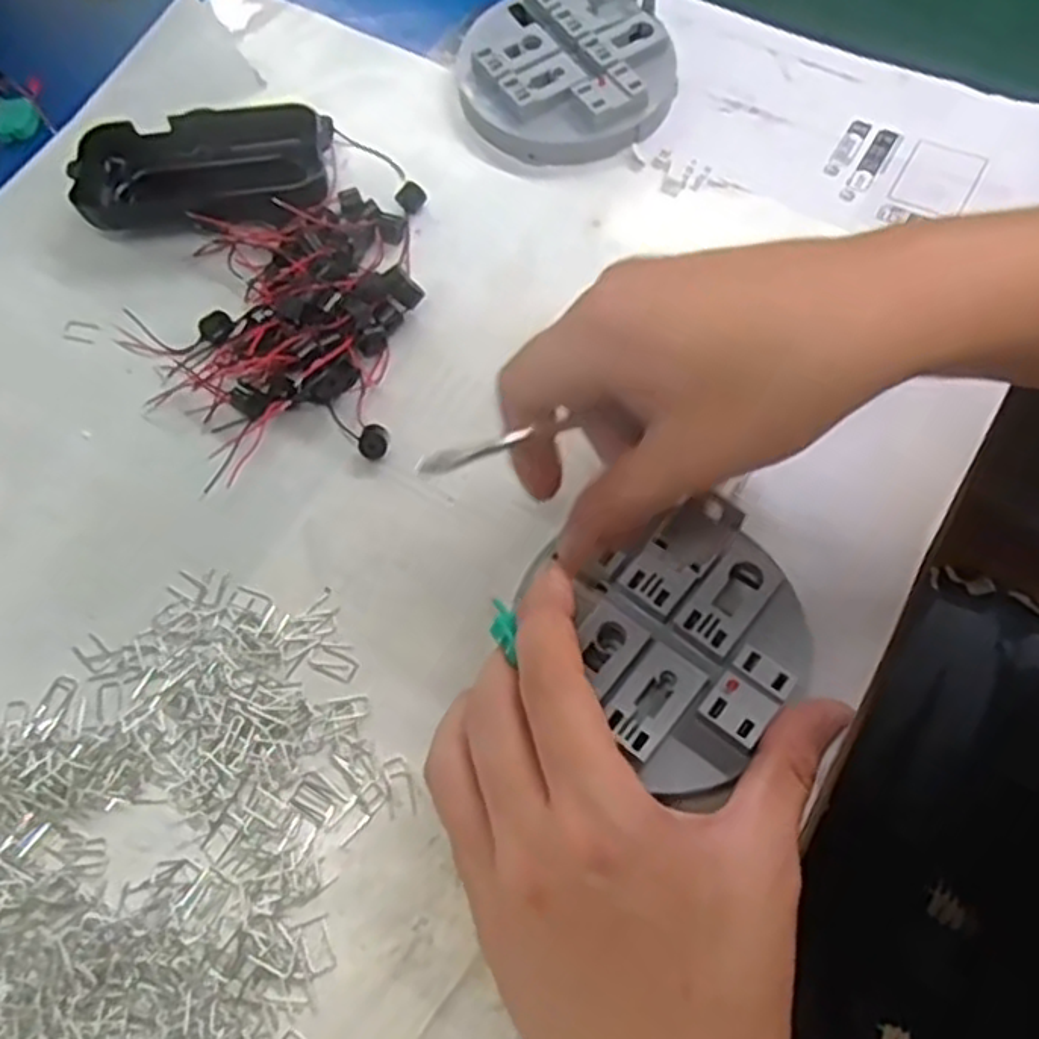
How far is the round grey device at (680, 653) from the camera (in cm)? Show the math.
Edge pixels: (599, 561), (742, 773)
Physical size ≈ 9.0 cm
Size in pixels = sqrt((742 - 599)^2 + (773 - 561)^2) = 256 px
Focal length ≈ 900 px
Distance from the camera = focal length * physical size / size in pixels = 900 * 9.0 / 256 = 31.6 cm
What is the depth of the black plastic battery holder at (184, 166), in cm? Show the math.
Edge pixels: (67, 168), (330, 147)
Physical size ≈ 12.1 cm
Size in pixels = sqrt((330 - 67)^2 + (168 - 147)^2) = 264 px
Distance from the camera = focal length * physical size / size in pixels = 900 * 12.1 / 264 = 41.2 cm
